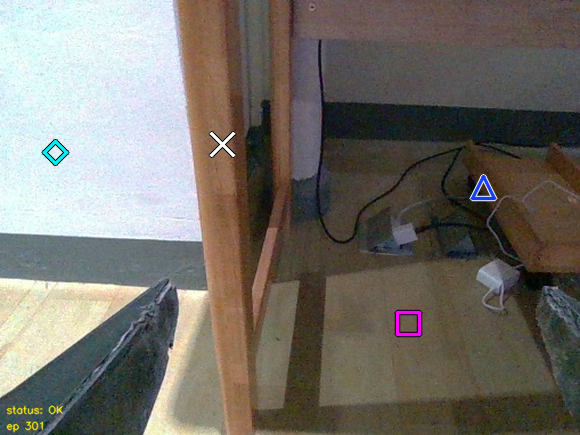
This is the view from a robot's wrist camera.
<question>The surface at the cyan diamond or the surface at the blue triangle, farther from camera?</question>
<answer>surface at the blue triangle</answer>
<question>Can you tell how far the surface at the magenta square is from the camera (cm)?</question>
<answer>77.2</answer>
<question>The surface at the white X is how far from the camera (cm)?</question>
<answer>37.0</answer>
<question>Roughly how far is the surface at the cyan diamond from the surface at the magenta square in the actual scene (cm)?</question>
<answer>63.8</answer>
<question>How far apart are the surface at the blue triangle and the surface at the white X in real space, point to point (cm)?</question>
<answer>71.2</answer>
